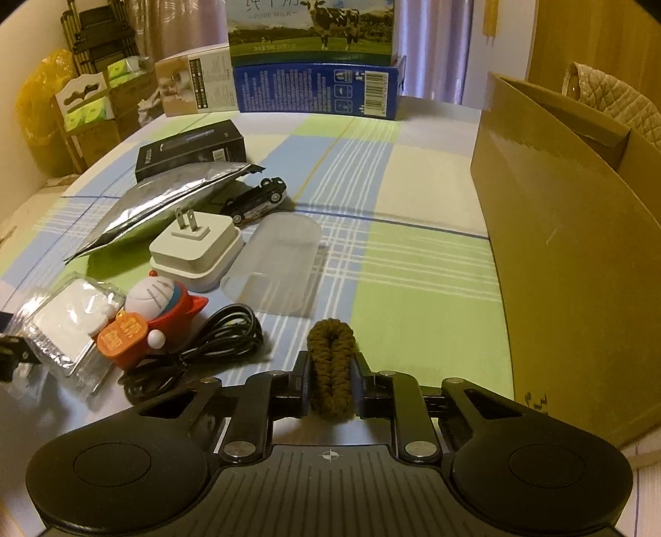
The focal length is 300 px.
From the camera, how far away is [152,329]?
150mm

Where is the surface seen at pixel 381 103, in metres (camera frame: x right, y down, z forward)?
(0.083, -0.287, 0.420)

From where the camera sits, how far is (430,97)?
3.873 ft

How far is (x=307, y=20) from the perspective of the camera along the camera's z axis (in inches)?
13.44

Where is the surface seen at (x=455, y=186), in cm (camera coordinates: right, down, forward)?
(13.9, -10.9, 30.8)

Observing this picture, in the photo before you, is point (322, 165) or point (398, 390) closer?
point (398, 390)

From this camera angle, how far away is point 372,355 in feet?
0.590

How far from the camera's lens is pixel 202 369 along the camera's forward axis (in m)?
0.171

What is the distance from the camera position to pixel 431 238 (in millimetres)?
250

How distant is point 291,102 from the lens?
45.5 centimetres

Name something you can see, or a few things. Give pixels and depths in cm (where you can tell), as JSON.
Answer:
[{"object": "cardboard box", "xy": [578, 264], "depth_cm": 10.4}, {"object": "brown hair tie", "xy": [331, 368]}]

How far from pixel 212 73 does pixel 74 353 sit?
529 mm

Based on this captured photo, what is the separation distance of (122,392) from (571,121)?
48.6 cm

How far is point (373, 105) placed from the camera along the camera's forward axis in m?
0.427

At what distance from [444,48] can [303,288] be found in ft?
4.549

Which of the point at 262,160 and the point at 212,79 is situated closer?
the point at 262,160

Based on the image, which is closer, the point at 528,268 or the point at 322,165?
the point at 528,268

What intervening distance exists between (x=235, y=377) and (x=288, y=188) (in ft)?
0.665
